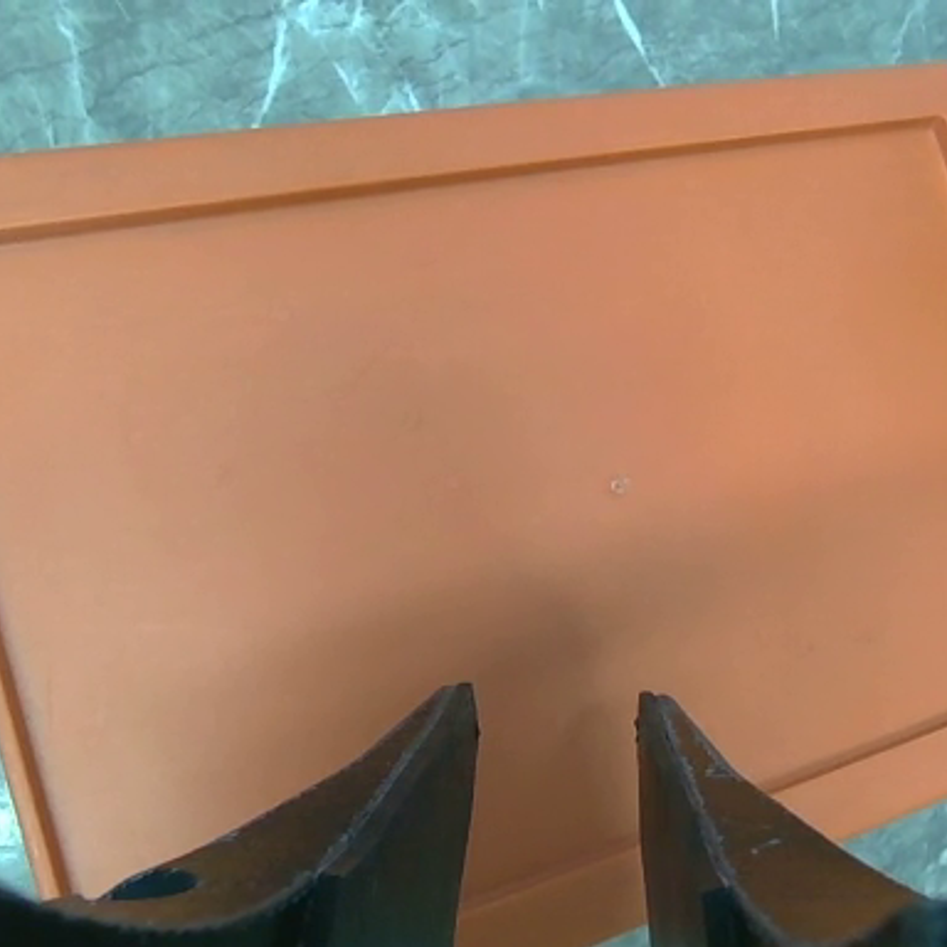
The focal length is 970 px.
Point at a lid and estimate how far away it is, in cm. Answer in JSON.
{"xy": [501, 472], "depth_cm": 18.4}
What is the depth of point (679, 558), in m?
0.193
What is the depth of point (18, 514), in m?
0.159
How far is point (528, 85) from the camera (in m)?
0.361
